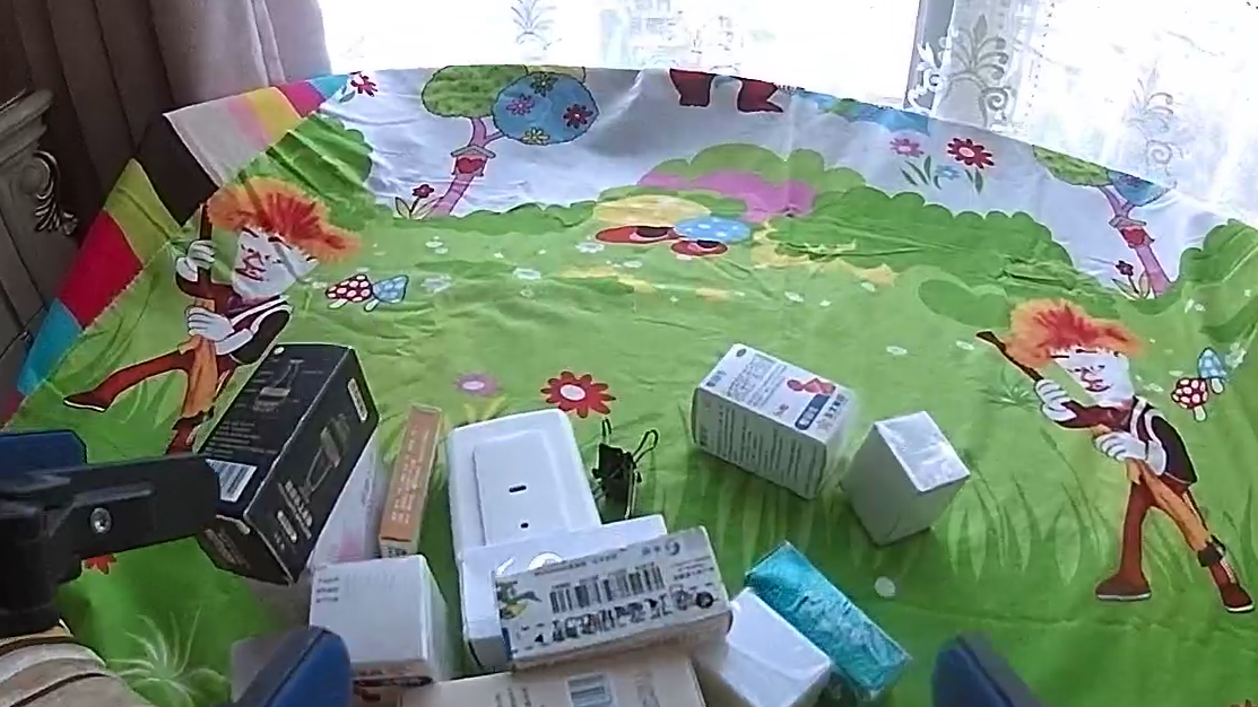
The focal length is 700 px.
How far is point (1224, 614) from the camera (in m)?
0.262
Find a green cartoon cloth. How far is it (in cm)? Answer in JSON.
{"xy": [1161, 539], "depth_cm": 30.0}
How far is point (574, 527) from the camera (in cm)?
28.3
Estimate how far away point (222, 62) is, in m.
0.443
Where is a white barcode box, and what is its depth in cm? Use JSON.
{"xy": [659, 591], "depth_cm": 22.0}
